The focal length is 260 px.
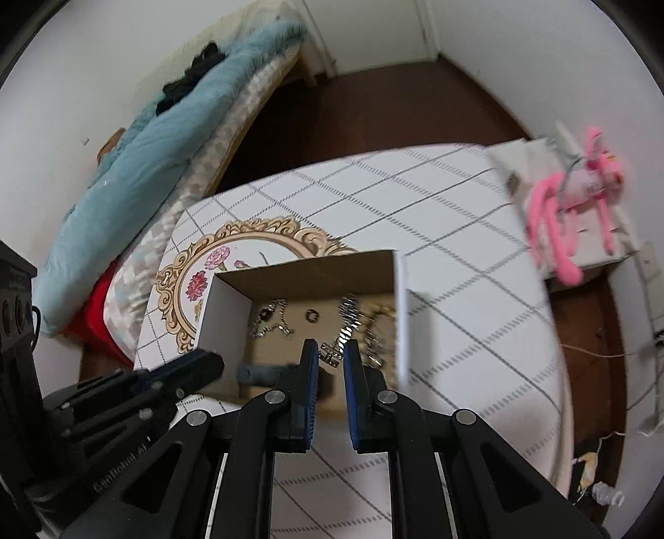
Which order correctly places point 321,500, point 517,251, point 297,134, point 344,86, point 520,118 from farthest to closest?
point 344,86, point 297,134, point 520,118, point 517,251, point 321,500

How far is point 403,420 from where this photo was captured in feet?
0.209

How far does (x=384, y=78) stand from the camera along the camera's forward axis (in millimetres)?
1341

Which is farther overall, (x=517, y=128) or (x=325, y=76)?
(x=325, y=76)

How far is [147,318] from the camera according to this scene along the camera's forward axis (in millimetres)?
355

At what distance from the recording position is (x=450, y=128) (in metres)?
0.926

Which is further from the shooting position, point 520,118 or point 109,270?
point 520,118

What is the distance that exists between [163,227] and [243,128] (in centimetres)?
48.5

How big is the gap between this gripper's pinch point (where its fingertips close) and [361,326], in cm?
10.4

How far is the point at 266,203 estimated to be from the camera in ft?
1.183

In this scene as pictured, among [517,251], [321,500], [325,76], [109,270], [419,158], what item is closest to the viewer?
[321,500]

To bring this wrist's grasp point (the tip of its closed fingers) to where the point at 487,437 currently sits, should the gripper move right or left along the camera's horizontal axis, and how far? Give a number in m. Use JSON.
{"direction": "right", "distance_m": 0.043}

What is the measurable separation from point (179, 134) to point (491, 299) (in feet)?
2.249

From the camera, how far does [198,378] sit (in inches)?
5.04

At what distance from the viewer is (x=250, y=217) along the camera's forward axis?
360 mm

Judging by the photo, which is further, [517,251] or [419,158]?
[419,158]

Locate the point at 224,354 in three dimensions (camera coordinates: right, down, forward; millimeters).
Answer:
(-104, 73, 233)

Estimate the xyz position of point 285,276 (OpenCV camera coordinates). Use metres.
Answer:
(-0.040, -0.005, 0.227)

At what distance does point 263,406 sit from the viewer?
0.074 meters

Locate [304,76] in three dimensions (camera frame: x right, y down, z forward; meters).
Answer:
(-0.197, -1.602, 1.515)

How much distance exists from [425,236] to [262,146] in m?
1.410

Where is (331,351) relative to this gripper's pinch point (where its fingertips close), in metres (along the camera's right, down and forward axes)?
(0.000, 0.028, 0.103)

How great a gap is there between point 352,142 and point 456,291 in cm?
107.7

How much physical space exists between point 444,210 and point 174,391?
11.42 inches

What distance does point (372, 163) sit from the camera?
0.325 m

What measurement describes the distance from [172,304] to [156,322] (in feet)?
0.152

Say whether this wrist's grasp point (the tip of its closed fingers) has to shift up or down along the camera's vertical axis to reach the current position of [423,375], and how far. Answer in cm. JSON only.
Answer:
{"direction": "down", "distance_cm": 4.3}
